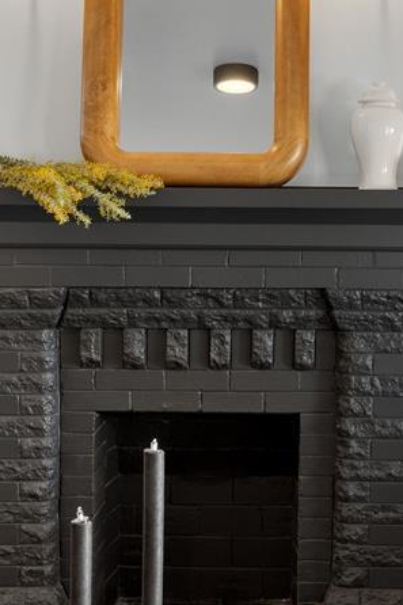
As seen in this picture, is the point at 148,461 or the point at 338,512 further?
the point at 338,512

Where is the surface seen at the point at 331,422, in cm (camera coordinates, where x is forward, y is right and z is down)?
(294, 38, 35)

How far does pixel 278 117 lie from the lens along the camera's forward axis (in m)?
2.85

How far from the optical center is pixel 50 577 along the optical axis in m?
2.95

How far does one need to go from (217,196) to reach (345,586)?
3.84 ft

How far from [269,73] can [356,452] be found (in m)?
1.11

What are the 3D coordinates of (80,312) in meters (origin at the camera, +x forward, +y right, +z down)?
(2.92, -0.34, 0.03)

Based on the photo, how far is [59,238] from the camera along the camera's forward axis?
112 inches

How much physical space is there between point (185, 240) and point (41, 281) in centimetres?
43

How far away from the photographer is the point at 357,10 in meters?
2.98

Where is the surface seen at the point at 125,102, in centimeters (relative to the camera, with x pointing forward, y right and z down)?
(293, -22, -58)

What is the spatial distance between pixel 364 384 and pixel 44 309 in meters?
0.93

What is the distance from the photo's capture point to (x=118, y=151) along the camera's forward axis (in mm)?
2869

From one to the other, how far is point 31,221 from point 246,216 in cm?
60

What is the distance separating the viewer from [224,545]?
10.7ft

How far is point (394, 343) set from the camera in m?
2.88

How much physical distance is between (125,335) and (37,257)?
1.10 ft

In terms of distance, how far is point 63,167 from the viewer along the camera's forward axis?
108 inches

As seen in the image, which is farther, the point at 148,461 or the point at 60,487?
the point at 60,487

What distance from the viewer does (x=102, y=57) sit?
2894mm
